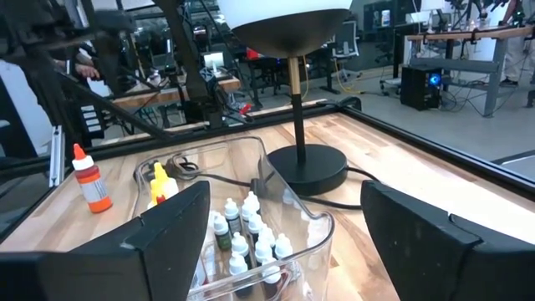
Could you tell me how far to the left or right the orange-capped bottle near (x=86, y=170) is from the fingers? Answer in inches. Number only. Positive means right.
-11.9
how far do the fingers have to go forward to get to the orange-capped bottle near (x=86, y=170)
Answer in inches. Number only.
11.8
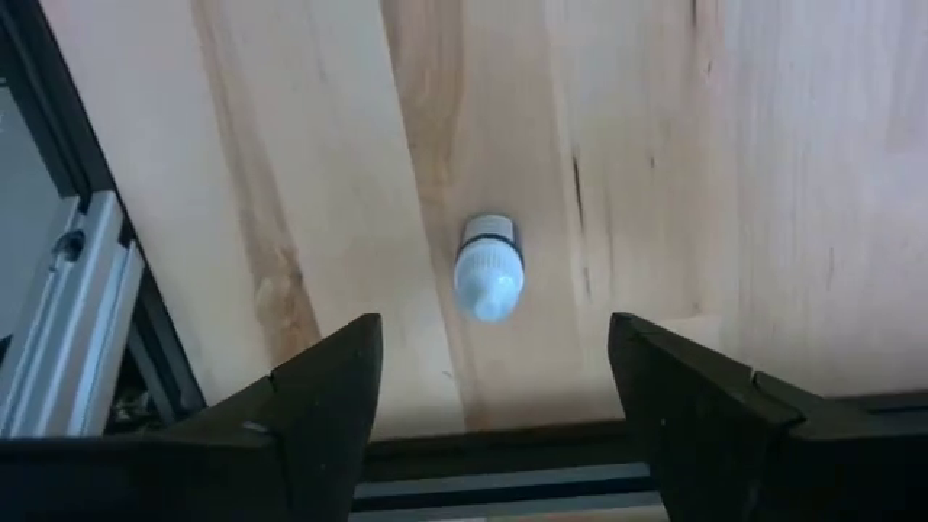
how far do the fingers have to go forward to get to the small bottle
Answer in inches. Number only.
0.3
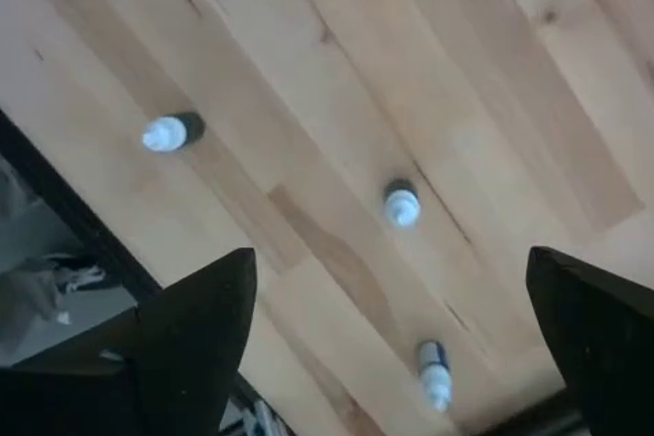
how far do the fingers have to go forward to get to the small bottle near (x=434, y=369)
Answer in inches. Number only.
4.6
